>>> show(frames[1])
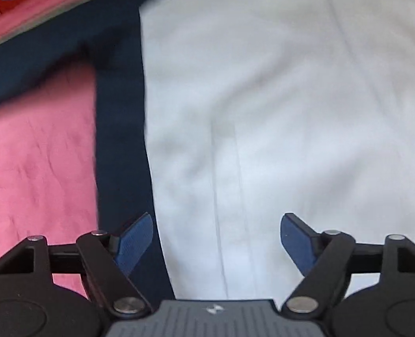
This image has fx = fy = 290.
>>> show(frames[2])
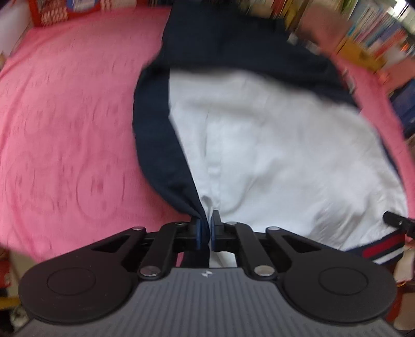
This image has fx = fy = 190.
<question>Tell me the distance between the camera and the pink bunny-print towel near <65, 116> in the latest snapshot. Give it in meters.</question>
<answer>0.207 m.</answer>
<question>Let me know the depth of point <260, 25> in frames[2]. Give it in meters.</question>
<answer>0.397 m.</answer>
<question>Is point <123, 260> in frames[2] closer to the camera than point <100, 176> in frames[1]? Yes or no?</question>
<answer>Yes.</answer>
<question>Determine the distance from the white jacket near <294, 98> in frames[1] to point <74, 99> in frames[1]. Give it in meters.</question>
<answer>0.208 m.</answer>
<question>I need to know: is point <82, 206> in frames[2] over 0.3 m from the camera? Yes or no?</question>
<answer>No.</answer>
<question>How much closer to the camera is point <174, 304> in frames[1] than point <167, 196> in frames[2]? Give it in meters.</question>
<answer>0.101 m.</answer>
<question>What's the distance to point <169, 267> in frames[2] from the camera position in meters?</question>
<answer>0.065 m.</answer>
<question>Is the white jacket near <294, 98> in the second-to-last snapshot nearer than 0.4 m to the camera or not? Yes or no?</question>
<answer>Yes.</answer>
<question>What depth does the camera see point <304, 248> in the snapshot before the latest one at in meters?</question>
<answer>0.103 m.</answer>
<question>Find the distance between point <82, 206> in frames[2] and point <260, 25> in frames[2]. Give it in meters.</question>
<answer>0.553 m.</answer>
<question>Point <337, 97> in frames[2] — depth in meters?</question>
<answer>0.318 m.</answer>
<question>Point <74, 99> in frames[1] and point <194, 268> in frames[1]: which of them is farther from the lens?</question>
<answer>Point <74, 99> in frames[1].</answer>
